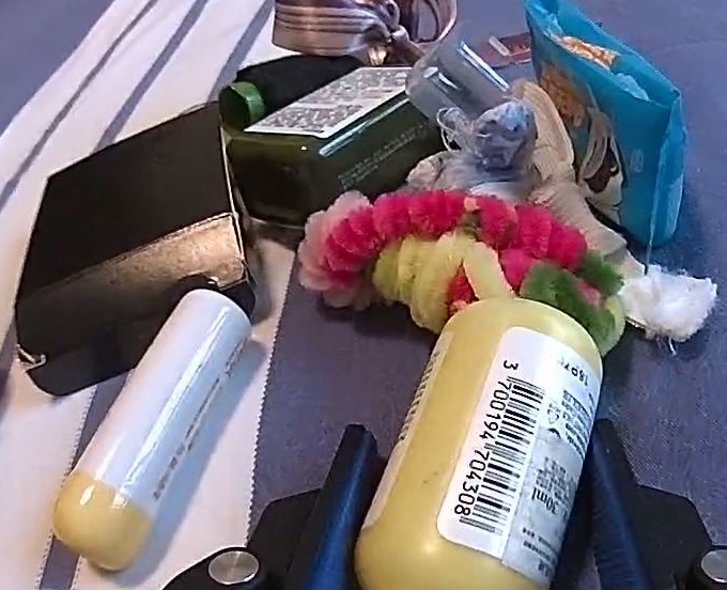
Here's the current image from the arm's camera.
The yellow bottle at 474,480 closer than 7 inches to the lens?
Yep
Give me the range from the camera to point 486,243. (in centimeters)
That's 13.1 centimeters.
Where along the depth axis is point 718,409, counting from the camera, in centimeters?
Roughly 11.4 centimeters.
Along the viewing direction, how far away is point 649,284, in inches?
Roughly 5.1 inches.
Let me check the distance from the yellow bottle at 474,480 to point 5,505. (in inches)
5.0 inches
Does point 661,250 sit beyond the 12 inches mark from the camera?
Nope
